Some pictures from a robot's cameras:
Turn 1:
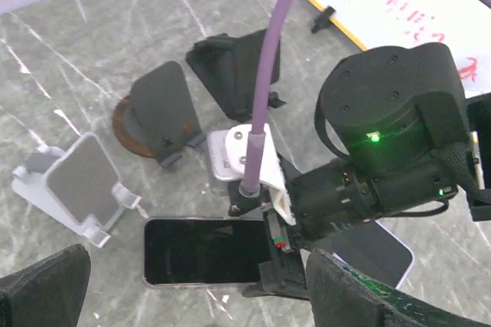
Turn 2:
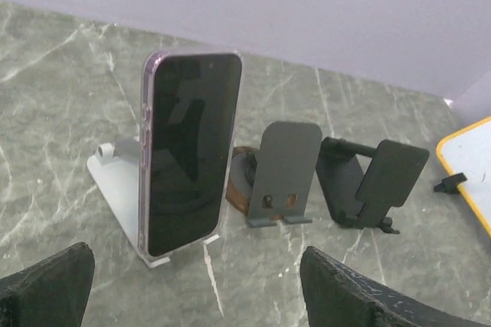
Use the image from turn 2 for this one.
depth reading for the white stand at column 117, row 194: 0.32 m
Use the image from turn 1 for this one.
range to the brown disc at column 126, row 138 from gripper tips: 0.31 m
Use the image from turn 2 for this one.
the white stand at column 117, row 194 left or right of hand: Left
